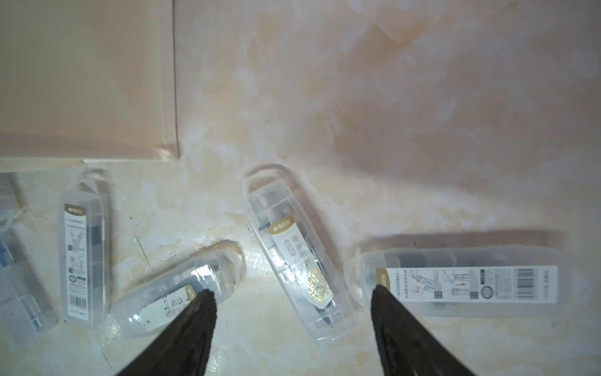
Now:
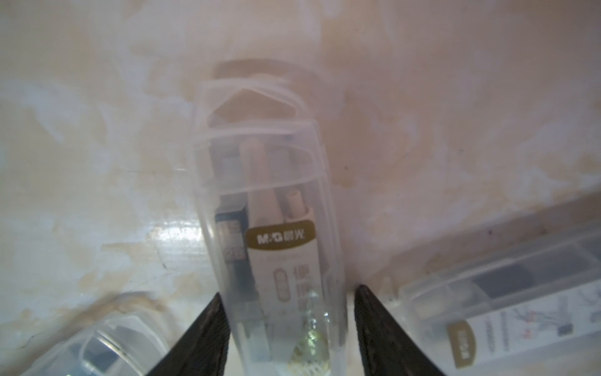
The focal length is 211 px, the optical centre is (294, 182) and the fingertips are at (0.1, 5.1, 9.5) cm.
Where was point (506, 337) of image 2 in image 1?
[406, 288]
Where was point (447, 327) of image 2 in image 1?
[376, 270]
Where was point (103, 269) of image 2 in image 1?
[220, 225]
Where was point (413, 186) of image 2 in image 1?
[372, 210]
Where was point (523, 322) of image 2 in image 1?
[415, 281]
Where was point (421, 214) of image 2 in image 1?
[376, 224]
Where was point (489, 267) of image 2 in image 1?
[405, 250]
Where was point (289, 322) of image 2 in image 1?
[299, 265]
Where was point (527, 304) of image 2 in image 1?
[417, 269]
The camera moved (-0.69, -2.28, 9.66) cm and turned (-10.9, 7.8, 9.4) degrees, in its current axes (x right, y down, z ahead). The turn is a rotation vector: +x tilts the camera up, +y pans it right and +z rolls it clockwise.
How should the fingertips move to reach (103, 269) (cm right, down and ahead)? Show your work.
In image 1: (220, 225)
Lens distortion: small
Corrected for the turn = (220, 225) rotated by (10.9, -7.8, -9.4) degrees = (194, 200)
Parallax in x = 194 − 103 = 91 px
Pixels from centre = 194 − 294 = -100 px
Depth = (focal length × move right − pixels from centre × move ahead) / parallax = (211 × (-0.69) − (-100) × 9.66) / 91 = (-145.59 − (-966)) / 91 = 820.41 / 91 = 9.0 cm
Right of the camera ≈ -8.2 cm
Down from the camera ≈ 3.5 cm
From the fingertips = (right, down, depth) − fingertips = (-8.2, 3.5, 9.0) − (0.1, 5.1, 9.5) = (-8.3, -1.6, -0.5) cm
If I closed now, would that point be between the fingertips? no
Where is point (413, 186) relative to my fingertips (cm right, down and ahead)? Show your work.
In image 1: (372, 210)
Lens distortion: small
Corrected for the turn = (372, 210) rotated by (10.9, -7.8, -9.4) degrees = (341, 159)
Parallax in x = 341 − 413 = -72 px
Pixels from centre = 341 − 294 = 47 px
Depth = (focal length × move right − pixels from centre × move ahead) / parallax = (211 × (-0.69) − 47 × 9.66) / (-72) = (-145.59 − 454.02) / (-72) = -599.61 / (-72) = 8.3 cm
Right of the camera = (x − centre x) × depth / focal length = (413 − 294) × 8.3 / 211 = 4.7 cm
Down from the camera = (y − centre y) × depth / focal length = (186 − 182) × 8.3 / 211 = 0.2 cm
From the fingertips = (right, down, depth) − fingertips = (4.7, 0.2, 8.3) − (0.1, 5.1, 9.5) = (4.6, -4.9, -1.2) cm
If I closed now, would that point be between the fingertips? no
